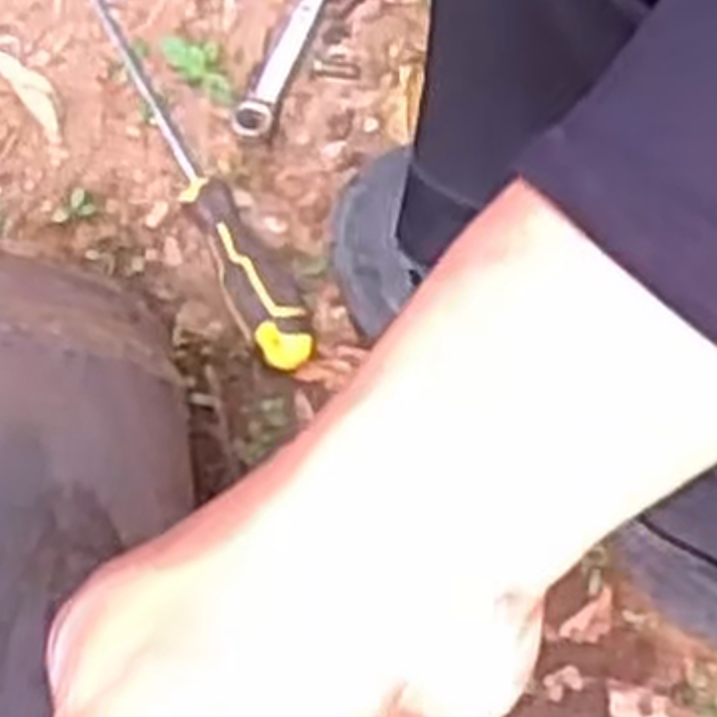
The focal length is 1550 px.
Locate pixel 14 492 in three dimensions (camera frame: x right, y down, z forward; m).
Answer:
(-0.108, 0.042, 0.487)

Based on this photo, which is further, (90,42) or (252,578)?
(90,42)

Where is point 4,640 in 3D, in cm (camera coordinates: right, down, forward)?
(-10.6, 8.4, 46.6)

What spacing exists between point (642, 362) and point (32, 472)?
10.15 inches

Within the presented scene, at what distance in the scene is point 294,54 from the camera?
2.649ft

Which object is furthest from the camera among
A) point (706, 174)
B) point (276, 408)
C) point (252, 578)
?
point (276, 408)

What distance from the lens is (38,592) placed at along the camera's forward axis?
18.85 inches

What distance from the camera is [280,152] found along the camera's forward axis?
79.4cm

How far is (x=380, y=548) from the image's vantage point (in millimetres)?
287

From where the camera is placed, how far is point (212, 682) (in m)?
0.29

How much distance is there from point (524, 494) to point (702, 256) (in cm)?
5.9

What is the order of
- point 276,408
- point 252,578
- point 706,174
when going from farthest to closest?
point 276,408, point 252,578, point 706,174

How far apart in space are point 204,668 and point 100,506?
0.22 meters

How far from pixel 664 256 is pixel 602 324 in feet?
0.09

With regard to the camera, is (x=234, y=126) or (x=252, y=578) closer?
(x=252, y=578)

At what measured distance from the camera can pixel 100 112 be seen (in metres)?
0.80

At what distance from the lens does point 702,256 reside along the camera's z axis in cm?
25.8

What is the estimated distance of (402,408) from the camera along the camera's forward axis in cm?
28.2

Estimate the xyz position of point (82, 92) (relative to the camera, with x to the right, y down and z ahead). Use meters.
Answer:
(-0.145, -0.139, 0.797)

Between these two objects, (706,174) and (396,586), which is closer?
(706,174)

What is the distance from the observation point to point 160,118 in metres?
0.79

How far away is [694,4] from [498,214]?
0.05 meters

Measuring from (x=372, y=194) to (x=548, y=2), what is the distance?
1.139 ft
